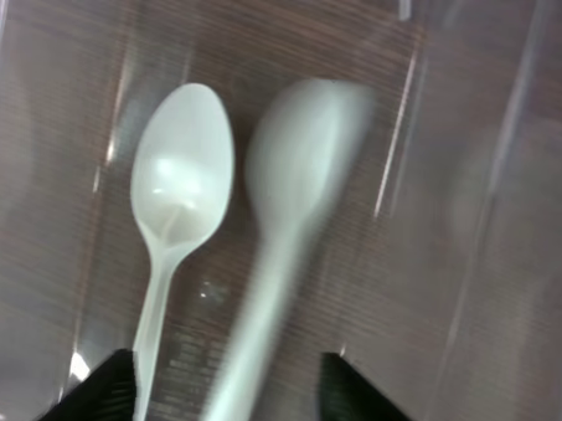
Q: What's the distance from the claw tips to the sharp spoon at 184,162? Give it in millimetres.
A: 66 millimetres
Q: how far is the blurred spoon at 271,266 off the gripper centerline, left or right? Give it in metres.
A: 0.018 metres to the right
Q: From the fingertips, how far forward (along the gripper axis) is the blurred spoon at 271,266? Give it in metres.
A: 0.071 metres
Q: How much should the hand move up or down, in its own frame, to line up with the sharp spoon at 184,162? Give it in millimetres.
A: 35 millimetres up
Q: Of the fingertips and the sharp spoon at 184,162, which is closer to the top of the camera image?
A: the sharp spoon at 184,162
